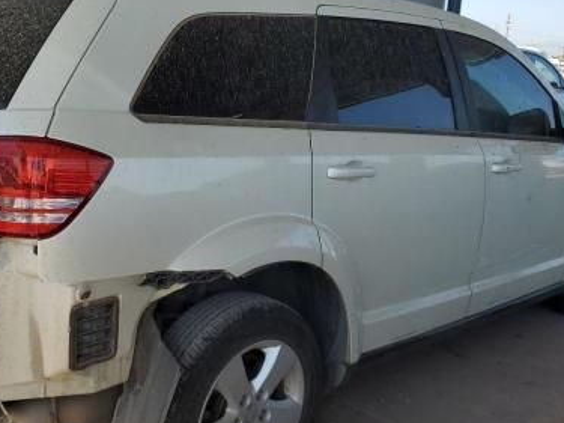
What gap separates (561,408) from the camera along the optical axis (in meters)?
3.82

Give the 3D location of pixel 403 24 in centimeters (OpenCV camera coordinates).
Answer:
(53, -82, 331)

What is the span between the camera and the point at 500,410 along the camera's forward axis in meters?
3.74

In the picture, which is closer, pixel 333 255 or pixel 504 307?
pixel 333 255

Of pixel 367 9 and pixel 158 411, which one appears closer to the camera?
pixel 158 411

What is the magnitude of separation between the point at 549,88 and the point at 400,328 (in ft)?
6.15

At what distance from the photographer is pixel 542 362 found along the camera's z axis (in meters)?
4.38

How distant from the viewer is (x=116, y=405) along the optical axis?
2.34 meters

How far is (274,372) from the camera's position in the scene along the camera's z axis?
8.78 feet

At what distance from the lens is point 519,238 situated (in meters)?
3.96

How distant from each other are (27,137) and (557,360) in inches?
136

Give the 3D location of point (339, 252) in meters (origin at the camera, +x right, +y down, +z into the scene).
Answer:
(0.21, 0.15, 2.83)

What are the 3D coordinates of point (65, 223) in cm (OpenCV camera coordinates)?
(-60, 3, 205)

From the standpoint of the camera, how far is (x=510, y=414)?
3705 millimetres

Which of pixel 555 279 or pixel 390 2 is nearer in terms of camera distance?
pixel 390 2

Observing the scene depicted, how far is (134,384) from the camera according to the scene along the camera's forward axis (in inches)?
91.5

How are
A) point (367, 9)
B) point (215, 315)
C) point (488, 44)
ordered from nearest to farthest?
point (215, 315)
point (367, 9)
point (488, 44)

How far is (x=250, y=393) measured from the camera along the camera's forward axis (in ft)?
8.58

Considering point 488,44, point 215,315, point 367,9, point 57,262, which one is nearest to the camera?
point 57,262

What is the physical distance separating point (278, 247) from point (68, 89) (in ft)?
2.93

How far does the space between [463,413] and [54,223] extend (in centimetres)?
241

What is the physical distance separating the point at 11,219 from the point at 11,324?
30cm

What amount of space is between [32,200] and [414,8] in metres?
2.10
